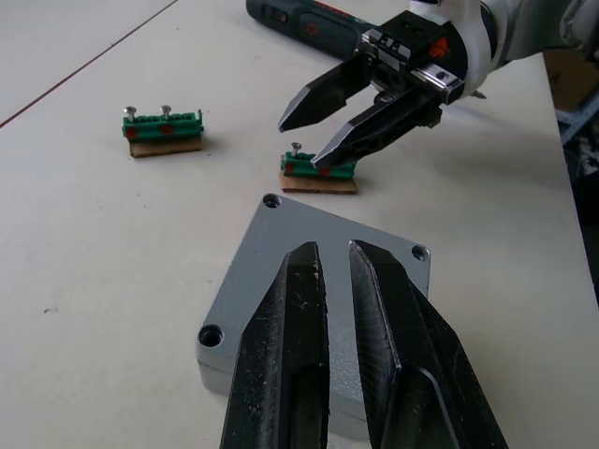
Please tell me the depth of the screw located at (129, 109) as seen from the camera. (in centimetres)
22.0 centimetres
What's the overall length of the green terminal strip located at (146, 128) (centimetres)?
4.8 centimetres
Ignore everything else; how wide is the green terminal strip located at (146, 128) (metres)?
0.016 metres
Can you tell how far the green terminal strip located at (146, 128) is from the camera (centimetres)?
22.8 centimetres
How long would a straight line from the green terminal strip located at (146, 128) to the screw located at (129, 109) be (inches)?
0.6 inches
